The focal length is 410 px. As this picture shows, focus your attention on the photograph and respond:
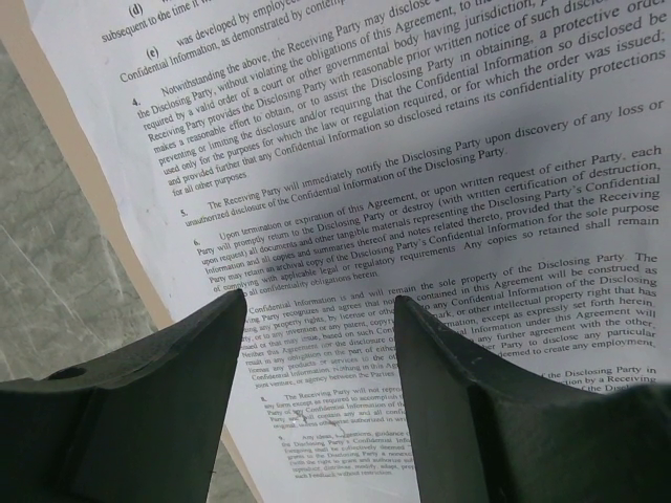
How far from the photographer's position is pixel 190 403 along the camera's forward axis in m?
0.097

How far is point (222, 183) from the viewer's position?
0.511ft

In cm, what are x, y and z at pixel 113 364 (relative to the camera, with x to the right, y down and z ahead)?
(-4.4, 2.2, 8.0)

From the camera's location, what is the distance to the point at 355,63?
0.129m

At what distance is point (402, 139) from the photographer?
0.444 feet

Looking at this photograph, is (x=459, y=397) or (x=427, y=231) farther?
(x=427, y=231)

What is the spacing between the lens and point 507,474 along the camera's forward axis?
59 millimetres

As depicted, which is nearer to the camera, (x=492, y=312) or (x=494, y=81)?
(x=494, y=81)

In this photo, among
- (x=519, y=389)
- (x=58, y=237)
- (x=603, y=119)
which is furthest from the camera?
(x=58, y=237)

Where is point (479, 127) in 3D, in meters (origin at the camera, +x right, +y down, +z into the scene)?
(0.046, -0.040, 0.129)

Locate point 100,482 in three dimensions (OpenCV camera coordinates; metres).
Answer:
(-0.038, 0.037, 0.065)

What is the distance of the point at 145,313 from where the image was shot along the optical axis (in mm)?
192

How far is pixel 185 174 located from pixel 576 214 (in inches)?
5.51

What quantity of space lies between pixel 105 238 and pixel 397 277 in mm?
128

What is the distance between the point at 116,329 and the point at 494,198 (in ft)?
0.594

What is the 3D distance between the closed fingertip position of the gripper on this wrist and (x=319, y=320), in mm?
24

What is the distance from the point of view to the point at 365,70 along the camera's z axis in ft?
0.424

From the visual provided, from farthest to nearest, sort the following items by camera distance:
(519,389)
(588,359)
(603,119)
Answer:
(588,359), (603,119), (519,389)

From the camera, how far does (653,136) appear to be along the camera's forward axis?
0.395ft

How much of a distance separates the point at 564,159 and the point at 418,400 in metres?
0.087

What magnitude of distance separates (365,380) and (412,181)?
0.296 feet

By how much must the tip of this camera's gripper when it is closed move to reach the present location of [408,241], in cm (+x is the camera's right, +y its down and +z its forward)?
(3.3, -2.2, 0.0)

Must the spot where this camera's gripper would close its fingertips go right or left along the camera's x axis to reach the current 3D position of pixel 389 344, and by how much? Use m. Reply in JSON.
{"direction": "right", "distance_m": 0.029}

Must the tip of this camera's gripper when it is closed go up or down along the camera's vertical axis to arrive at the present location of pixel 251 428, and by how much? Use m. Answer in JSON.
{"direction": "down", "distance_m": 0.071}

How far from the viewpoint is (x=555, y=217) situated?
0.135 meters

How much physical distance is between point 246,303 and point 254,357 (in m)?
0.029
